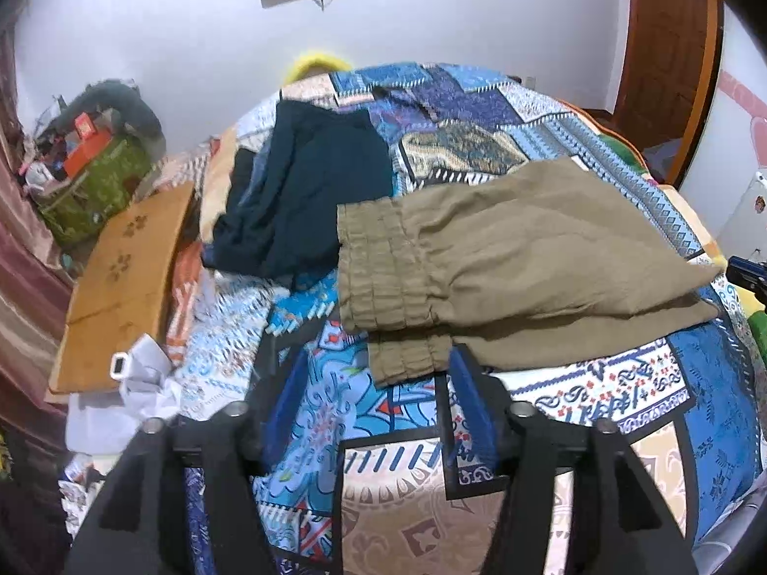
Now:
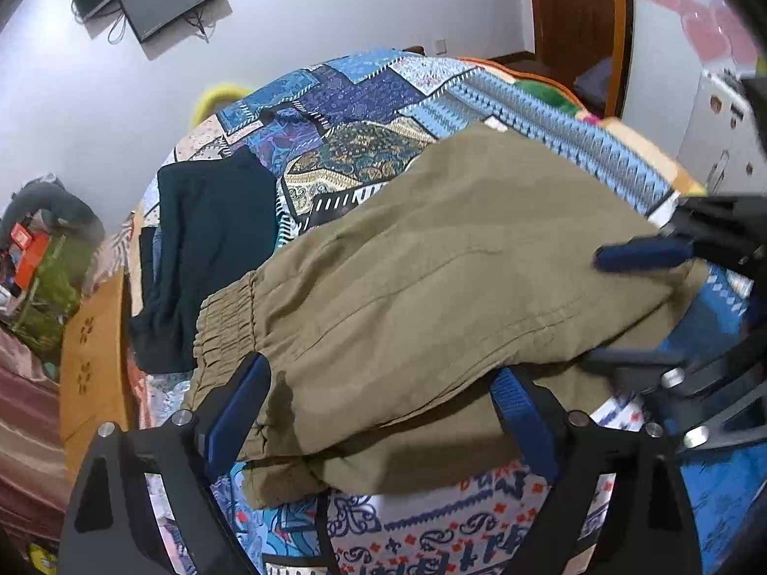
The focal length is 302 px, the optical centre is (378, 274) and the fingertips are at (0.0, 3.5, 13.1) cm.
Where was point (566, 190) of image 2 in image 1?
[631, 221]
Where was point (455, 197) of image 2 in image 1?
[555, 197]
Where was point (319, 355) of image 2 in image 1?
[487, 256]
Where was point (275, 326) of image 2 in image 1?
[423, 236]
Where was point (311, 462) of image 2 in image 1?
[456, 336]
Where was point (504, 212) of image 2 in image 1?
[590, 216]
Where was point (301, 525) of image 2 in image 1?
[419, 397]
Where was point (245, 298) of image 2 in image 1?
[388, 212]
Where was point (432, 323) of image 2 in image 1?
[561, 265]
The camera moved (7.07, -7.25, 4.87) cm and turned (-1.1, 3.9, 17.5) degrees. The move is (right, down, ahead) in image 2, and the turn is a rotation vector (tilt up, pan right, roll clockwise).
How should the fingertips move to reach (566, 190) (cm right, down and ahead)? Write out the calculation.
Same point in image 1: (631, 221)
Lens distortion: too large to triangulate
Depth by eye ≈ 20.3 cm
Right of the camera ≈ 15.2 cm
Down from the camera ≈ -6.9 cm
Offset = (right, down, depth) − fingertips = (15.2, -6.9, 20.3) − (0.0, 3.5, 13.1) = (15.2, -10.4, 7.2) cm
Between the fingers? no
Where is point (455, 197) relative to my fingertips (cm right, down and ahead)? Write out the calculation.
Same point in image 1: (555, 197)
Lens distortion: too large to triangulate
Depth by eye ≈ 21.4 cm
Right of the camera ≈ 5.7 cm
Down from the camera ≈ -5.7 cm
Offset = (right, down, depth) − fingertips = (5.7, -5.7, 21.4) − (0.0, 3.5, 13.1) = (5.7, -9.2, 8.3) cm
Between the fingers? no
